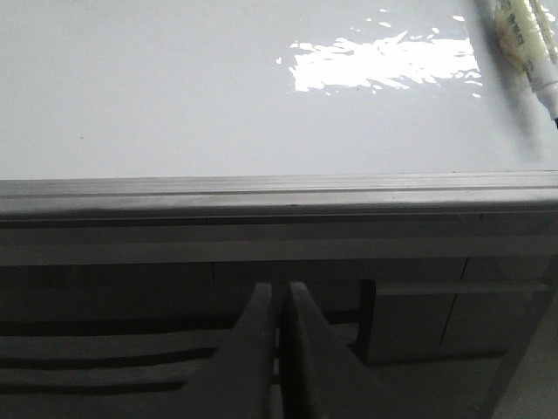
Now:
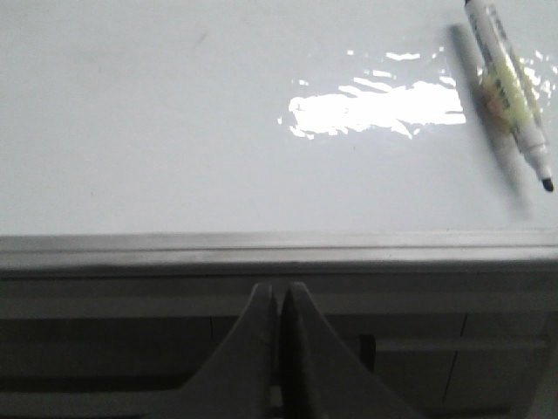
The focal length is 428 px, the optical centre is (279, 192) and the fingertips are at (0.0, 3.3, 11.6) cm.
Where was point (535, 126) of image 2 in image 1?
[550, 62]
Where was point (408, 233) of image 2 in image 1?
[412, 175]
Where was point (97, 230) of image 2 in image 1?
[89, 175]
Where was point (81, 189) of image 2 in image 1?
[70, 133]
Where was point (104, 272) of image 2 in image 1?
[98, 217]
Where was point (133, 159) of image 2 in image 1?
[123, 102]
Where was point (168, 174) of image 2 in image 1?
[161, 117]
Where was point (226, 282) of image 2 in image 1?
[224, 226]
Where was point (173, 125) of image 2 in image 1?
[164, 66]
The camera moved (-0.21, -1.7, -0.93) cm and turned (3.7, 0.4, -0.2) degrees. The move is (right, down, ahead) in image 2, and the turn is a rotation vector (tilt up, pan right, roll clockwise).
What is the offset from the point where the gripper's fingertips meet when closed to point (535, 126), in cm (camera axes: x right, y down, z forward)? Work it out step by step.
Same point in image 1: (550, 62)
Lens distortion: small
With the camera's turn undone = (550, 62) rotated by (-3.7, -0.4, 0.2) degrees = (542, 93)
Disparity in y = 93 - 126 = -33 px
Pixels from centre = 93 - 192 = -99 px
Depth = (focal length * move down - pixels from centre * move ahead) / disparity = (428 * (-1.7) - (-99) * (-0.93)) / (-33) = (-727.6 - 92.07) / (-33) = -819.67 / (-33) = 24.8 cm
Right of the camera ≈ 14.6 cm
Down from the camera ≈ -3.8 cm
From the fingertips = (right, down, depth) - fingertips = (14.6, -3.8, 24.8) - (0.0, 3.3, 11.6) = (14.6, -7.1, 13.2) cm
Between the fingers? no
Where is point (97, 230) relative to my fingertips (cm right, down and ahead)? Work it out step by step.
Same point in image 1: (89, 175)
Lens distortion: small
With the camera's turn undone = (89, 175) rotated by (-3.7, -0.4, 0.2) degrees = (86, 202)
Disparity in y = 202 - 230 = -28 px
Pixels from centre = 202 - 192 = 10 px
Depth = (focal length * move down - pixels from centre * move ahead) / disparity = (428 * (-1.7) - 10 * (-0.93)) / (-28) = (-727.6 - (-9.3)) / (-28) = -718.3 / (-28) = 25.7 cm
Right of the camera = (x - centre x) * depth / focal length = (97 - 279) * 25.7 / 428 = -10.9 cm
Down from the camera = (y - centre y) * depth / focal length = (230 - 192) * 25.7 / 428 = 2.3 cm
From the fingertips = (right, down, depth) - fingertips = (-10.9, 2.3, 25.7) - (0.0, 3.3, 11.6) = (-10.9, -1.0, 14.1) cm
Between the fingers? no
